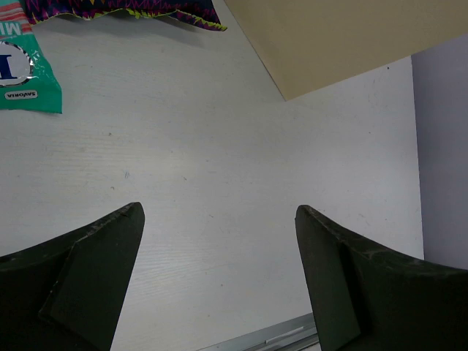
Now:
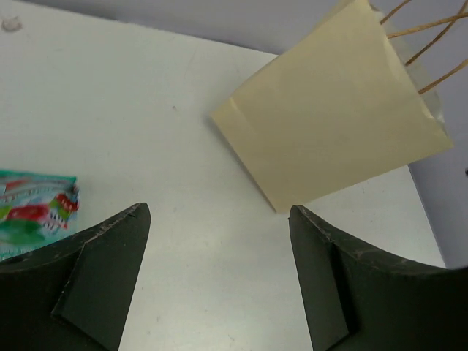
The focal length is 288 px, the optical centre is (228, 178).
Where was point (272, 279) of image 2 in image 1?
[262, 163]
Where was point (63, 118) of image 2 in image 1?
out of view
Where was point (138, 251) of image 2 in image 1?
on the gripper
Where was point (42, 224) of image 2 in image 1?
out of view
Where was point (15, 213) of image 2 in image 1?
out of view
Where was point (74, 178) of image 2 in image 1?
out of view
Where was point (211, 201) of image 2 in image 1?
[208, 54]
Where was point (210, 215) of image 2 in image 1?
[204, 70]
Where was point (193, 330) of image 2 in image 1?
[167, 196]
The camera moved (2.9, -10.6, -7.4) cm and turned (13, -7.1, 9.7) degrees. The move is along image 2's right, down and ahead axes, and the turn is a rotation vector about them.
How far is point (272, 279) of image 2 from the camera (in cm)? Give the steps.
Same point in image 1: (262, 163)
Lens distortion: small
With the camera's turn undone = (262, 163) rotated by (-13, 7.1, -9.7) degrees = (302, 220)
Parallax in y = 220 - 279 = -59 px
Pixels from centre = 220 - 178 = 42 px
Depth = (focal length * move down - pixels from centre * move ahead) / parallax = (288 * (-10.6) - 42 * (-7.4)) / (-59) = (-3052.8 - (-310.8)) / (-59) = -2742 / (-59) = 46.5 cm
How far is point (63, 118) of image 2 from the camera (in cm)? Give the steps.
Same point in image 1: out of view, so can't triangulate
Depth by eye ≈ 41.3 cm
